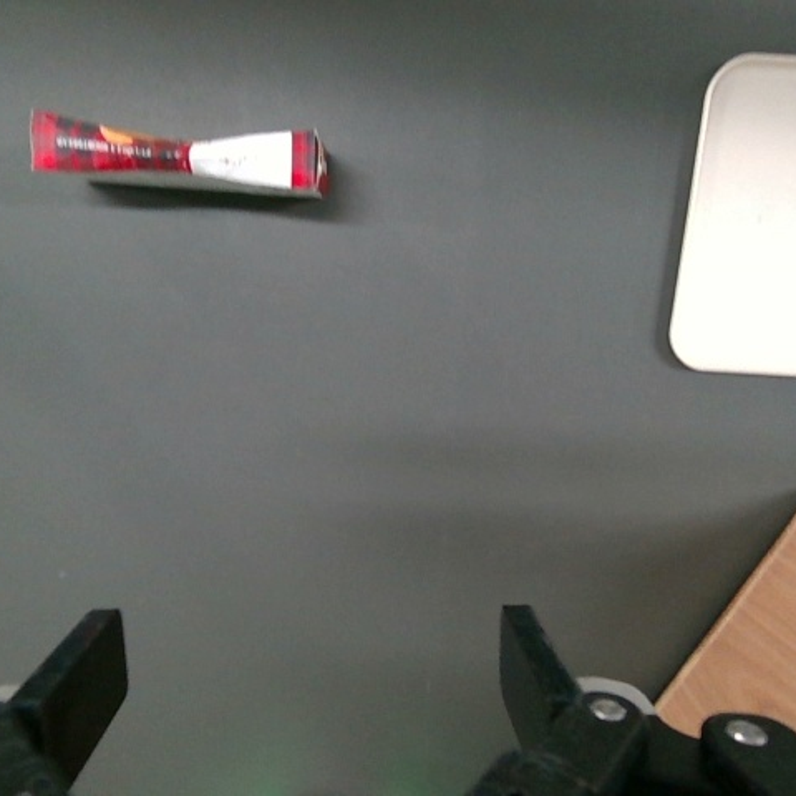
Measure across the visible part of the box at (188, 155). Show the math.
Actual span ≈ 21.8 cm
Opposite edges: (30, 144), (326, 165)
Span in pixels = √((326 - 30)² + (165 - 144)²) = 297 px
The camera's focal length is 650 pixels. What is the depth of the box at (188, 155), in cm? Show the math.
Depth = focal length × actual span / span in pixels = 650 × 21.8 / 297 = 47.7 cm
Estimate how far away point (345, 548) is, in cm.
64.3
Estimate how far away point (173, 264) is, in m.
0.587
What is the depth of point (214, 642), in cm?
66.9
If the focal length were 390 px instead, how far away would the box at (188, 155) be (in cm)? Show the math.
Depth = focal length × actual span / span in pixels = 390 × 21.8 / 297 = 28.6 cm
